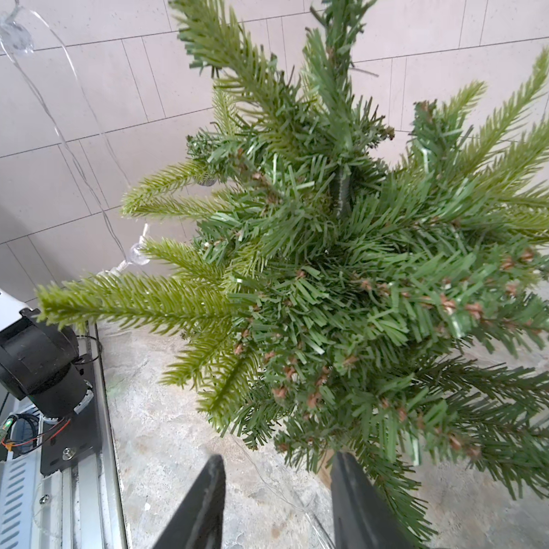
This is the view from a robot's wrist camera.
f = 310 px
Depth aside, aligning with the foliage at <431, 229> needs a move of 7.6 centimetres to the right and 4.4 centimetres up.
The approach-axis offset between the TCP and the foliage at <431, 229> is 9.0 centimetres.
